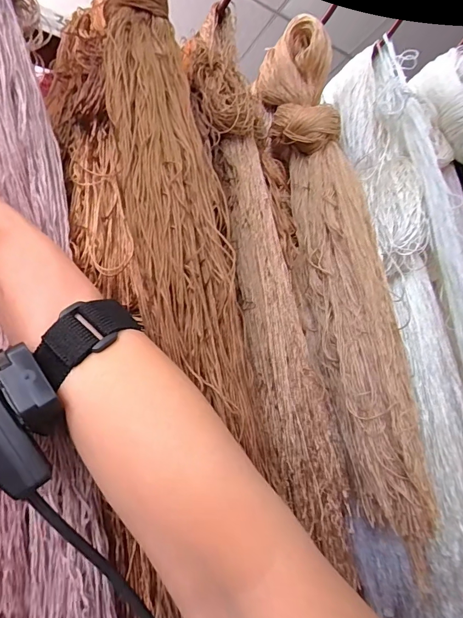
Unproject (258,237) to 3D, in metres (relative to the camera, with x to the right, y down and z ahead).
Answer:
(0.022, -0.060, 0.316)

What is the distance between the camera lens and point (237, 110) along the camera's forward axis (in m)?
0.309

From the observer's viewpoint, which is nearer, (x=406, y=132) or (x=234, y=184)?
(x=234, y=184)

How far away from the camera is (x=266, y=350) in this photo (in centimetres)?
29.9

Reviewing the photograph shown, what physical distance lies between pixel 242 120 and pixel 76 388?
25.6 centimetres

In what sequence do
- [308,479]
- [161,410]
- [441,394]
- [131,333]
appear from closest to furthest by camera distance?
[161,410]
[131,333]
[308,479]
[441,394]

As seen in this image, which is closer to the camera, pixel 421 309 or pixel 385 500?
pixel 385 500

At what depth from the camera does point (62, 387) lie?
175 mm

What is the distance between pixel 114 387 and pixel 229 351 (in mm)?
82

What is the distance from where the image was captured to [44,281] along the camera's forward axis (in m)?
0.193

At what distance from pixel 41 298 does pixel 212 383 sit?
103mm

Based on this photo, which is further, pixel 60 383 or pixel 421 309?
pixel 421 309

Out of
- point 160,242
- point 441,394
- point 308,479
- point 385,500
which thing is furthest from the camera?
point 441,394

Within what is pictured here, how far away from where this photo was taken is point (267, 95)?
1.361ft

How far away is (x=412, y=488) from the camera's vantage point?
1.020 ft

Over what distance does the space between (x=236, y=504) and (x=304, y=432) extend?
149mm

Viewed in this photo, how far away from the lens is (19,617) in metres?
0.198

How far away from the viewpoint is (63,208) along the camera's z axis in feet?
0.777

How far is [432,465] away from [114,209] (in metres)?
0.347

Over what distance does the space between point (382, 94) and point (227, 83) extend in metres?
0.173

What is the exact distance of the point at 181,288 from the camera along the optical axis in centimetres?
22.5

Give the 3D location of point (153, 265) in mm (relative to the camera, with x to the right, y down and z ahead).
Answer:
(-45, -25, 222)

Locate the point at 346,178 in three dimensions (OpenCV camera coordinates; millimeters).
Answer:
(113, -129, 375)
